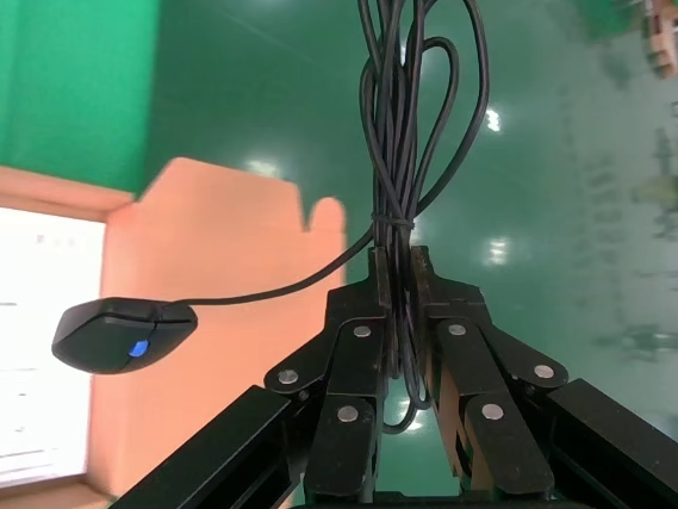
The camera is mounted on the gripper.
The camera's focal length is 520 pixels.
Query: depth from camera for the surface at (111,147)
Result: 49 cm.
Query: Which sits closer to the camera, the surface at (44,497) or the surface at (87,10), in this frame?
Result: The surface at (44,497).
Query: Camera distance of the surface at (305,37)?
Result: 70 cm.
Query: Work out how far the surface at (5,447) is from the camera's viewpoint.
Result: 40 cm.
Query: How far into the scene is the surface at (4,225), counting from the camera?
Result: 42 cm.
